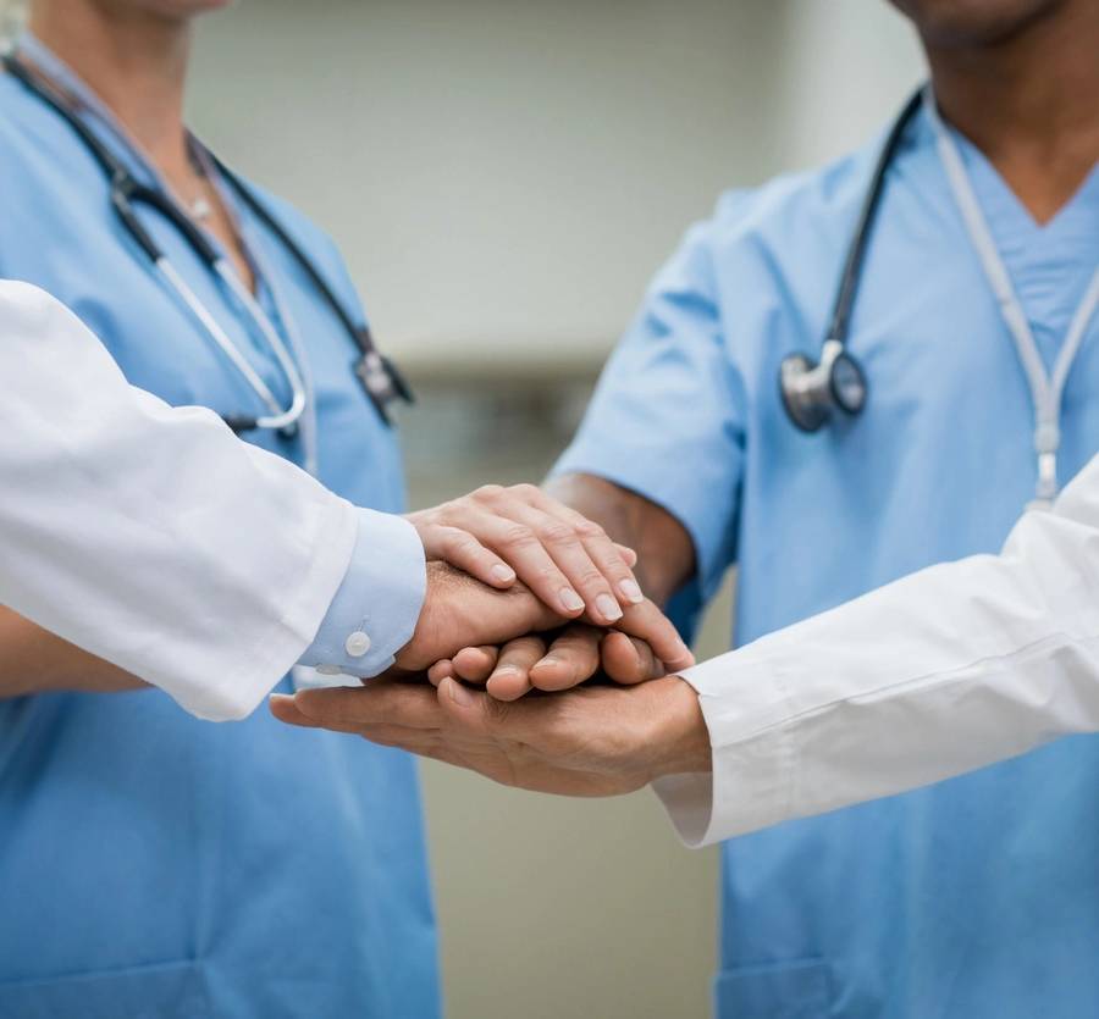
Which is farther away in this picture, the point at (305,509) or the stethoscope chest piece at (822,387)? the stethoscope chest piece at (822,387)
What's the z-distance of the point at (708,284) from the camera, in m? 1.289 m
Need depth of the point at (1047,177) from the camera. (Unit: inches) 47.4 in
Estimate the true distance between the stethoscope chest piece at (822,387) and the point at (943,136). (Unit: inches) 6.9 in
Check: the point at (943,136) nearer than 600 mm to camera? nope
